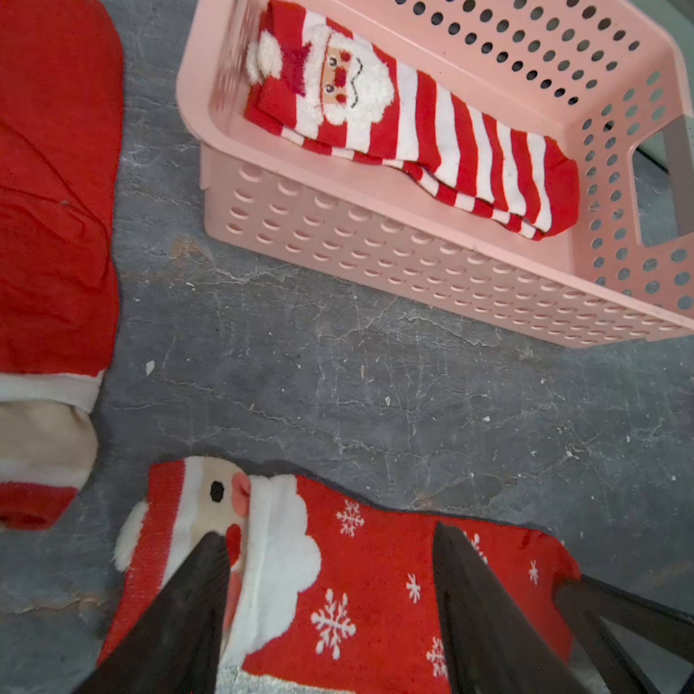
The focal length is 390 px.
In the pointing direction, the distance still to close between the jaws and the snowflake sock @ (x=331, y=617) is 0.037 m.
